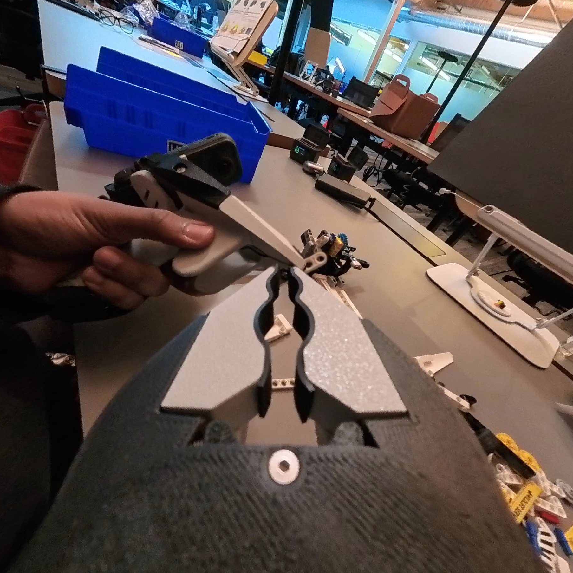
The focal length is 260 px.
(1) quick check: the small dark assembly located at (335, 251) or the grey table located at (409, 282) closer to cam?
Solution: The small dark assembly sits closer.
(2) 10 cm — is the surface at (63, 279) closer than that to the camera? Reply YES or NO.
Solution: NO
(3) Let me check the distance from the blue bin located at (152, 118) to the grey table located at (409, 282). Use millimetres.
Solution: Roughly 486 mm in a straight line.
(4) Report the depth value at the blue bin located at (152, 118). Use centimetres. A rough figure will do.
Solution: About 39 cm from the camera.
